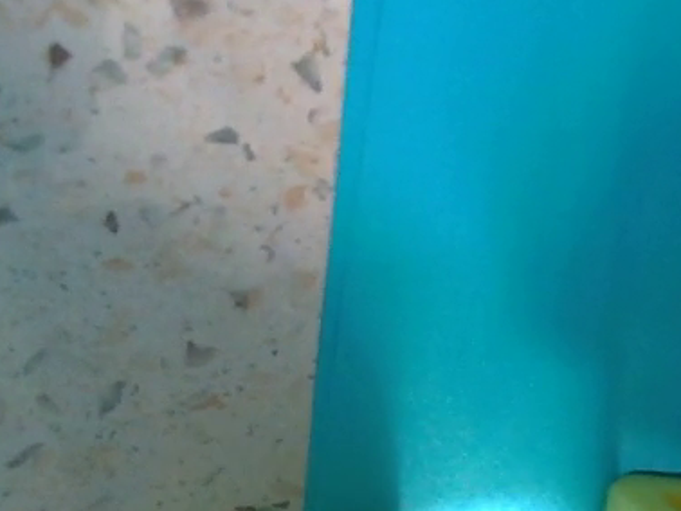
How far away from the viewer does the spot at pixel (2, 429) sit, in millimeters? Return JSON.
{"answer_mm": 64}
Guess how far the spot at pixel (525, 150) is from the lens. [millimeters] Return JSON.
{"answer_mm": 81}
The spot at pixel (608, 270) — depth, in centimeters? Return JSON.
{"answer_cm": 9.0}
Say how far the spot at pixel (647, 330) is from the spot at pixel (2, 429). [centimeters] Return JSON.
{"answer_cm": 8.1}
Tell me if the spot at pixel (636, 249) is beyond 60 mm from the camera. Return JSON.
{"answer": true}
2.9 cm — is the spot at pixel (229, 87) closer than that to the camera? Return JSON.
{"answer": false}
